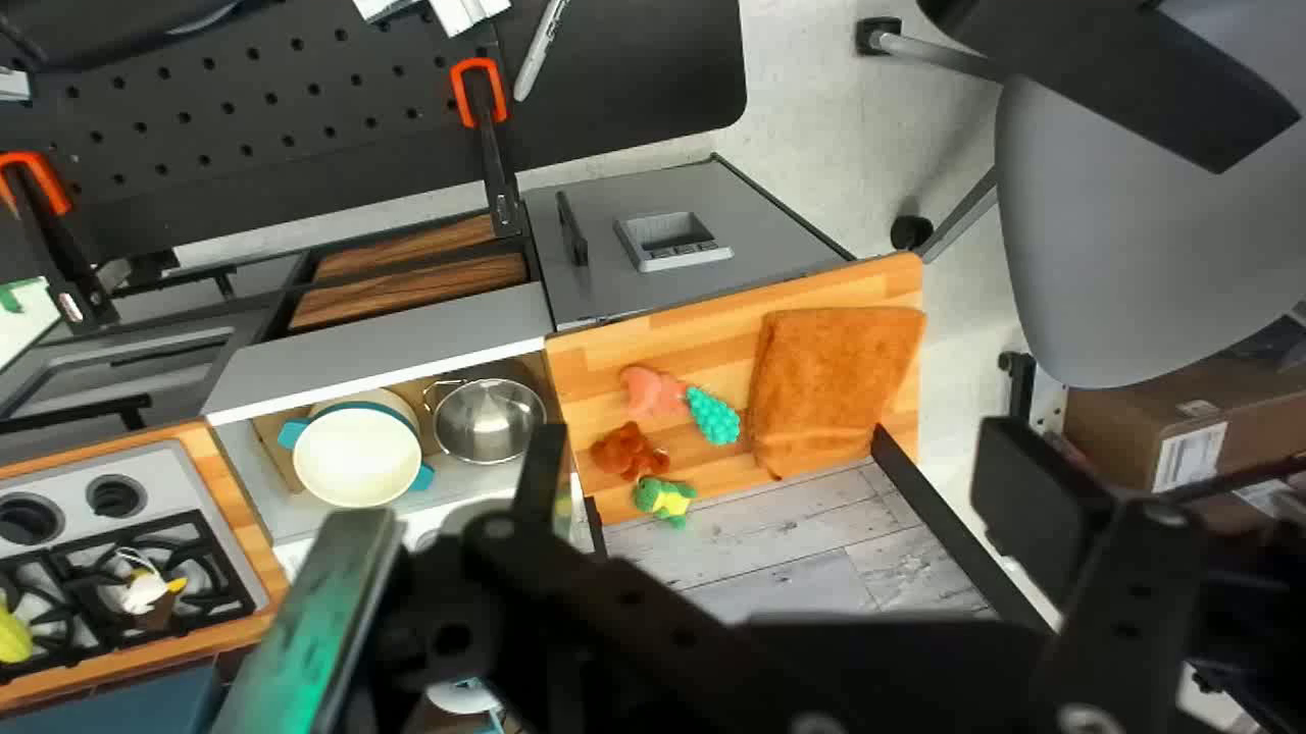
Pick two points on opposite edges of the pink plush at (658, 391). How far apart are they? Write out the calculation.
Actual size ~ 5.8 cm
Endpoints: (628, 391), (685, 391)
Size in the image = 685 - 628 = 57 px
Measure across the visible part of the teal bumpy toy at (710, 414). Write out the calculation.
Actual size ~ 7.1 cm
Endpoints: (686, 391), (735, 439)
Size in the image = sqrt((735 - 686)**2 + (439 - 391)**2) = 69 px
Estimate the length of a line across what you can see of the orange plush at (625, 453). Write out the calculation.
Actual size ~ 5.8 cm
Endpoints: (607, 435), (646, 474)
Size in the image = sqrt((646 - 607)**2 + (474 - 435)**2) = 55 px
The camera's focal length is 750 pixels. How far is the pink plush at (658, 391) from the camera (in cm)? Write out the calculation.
Distance = focal length * actual size / size in the image = 750 * 5.8 / 57 = 76.3 cm
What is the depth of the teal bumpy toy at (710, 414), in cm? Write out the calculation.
Distance = focal length * actual size / size in the image = 750 * 7.1 / 69 = 77.2 cm
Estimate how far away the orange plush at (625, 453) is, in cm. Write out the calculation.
Distance = focal length * actual size / size in the image = 750 * 5.8 / 55 = 79.1 cm
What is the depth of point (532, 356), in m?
0.815
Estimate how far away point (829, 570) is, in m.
0.745
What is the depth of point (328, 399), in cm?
71.9
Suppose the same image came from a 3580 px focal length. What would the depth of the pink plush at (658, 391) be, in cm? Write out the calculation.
Distance = focal length * actual size / size in the image = 3580 * 5.8 / 57 = 364.3 cm
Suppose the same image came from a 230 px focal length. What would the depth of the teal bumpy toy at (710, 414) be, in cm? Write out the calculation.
Distance = focal length * actual size / size in the image = 230 * 7.1 / 69 = 23.7 cm
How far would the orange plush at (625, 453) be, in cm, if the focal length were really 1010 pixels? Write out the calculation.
Distance = focal length * actual size / size in the image = 1010 * 5.8 / 55 = 106.5 cm
